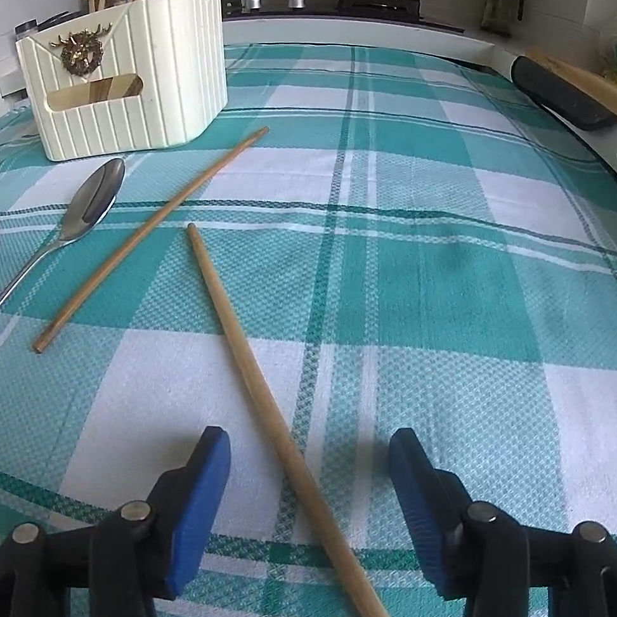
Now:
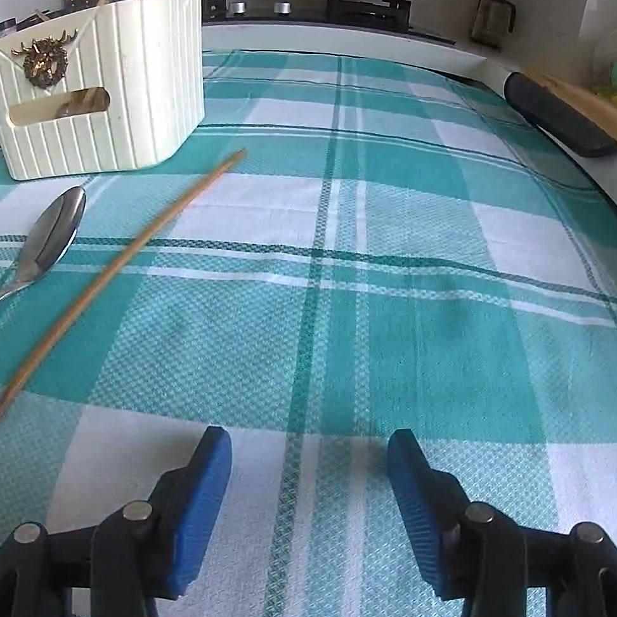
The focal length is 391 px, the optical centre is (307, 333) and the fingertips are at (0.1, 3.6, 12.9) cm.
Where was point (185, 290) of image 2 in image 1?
[216, 238]
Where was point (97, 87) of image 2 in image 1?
[131, 74]
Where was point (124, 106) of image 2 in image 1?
[156, 90]
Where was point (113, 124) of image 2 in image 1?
[145, 107]
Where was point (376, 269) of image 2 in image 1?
[385, 219]
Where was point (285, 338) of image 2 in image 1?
[304, 271]
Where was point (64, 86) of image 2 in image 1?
[100, 73]
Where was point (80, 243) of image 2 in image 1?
[119, 206]
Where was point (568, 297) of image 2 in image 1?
[564, 246]
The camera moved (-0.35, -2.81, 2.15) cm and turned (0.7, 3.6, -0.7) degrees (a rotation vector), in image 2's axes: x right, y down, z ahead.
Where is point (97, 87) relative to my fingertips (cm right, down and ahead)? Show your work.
Match in image 1: (131, 74)
Lens distortion: too large to triangulate
Depth ≈ 19.1 cm
Right of the camera ≈ -13.7 cm
Down from the camera ≈ -16.1 cm
From the fingertips = (right, down, depth) − fingertips = (-13.7, -16.1, 19.1) − (0.1, 3.6, 12.9) = (-13.8, -19.7, 6.2) cm
Would closing now pinch that exact spot? no
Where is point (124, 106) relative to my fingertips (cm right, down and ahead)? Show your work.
Match in image 1: (156, 90)
Lens distortion: too large to triangulate
Depth ≈ 20.2 cm
Right of the camera ≈ -11.9 cm
Down from the camera ≈ -14.7 cm
From the fingertips = (right, down, depth) − fingertips = (-11.9, -14.7, 20.2) − (0.1, 3.6, 12.9) = (-12.0, -18.3, 7.3) cm
Would closing now pinch that exact spot? no
